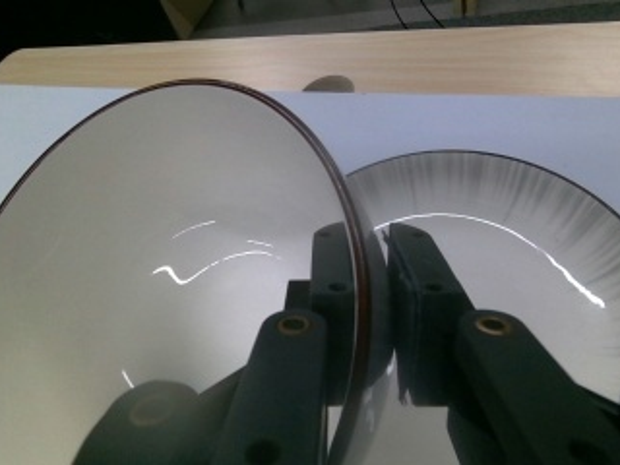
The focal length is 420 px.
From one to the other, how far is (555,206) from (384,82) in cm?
19.1

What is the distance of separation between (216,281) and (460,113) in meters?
0.196

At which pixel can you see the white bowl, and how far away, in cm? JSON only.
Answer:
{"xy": [144, 291], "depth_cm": 16.4}

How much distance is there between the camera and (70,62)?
513 millimetres

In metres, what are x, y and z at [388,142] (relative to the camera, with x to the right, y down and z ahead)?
(0.051, -0.058, 0.271)

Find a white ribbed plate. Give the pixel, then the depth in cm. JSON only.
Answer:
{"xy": [541, 291], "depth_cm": 18.9}

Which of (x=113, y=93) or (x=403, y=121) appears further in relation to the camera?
(x=113, y=93)

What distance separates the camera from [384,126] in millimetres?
279

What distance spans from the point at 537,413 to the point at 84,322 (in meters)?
0.155

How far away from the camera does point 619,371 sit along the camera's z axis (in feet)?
0.513

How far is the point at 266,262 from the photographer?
14.4 cm

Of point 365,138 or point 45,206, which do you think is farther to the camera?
point 365,138

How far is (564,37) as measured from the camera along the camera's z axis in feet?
0.998

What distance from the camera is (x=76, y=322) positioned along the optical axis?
15.5 cm

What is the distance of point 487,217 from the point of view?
0.699ft

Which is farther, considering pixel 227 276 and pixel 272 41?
pixel 272 41

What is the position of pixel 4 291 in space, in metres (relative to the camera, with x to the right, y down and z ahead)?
(-0.102, 0.020, 0.145)

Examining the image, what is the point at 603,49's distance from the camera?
11.31 inches

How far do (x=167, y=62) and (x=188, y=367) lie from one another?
0.382 meters
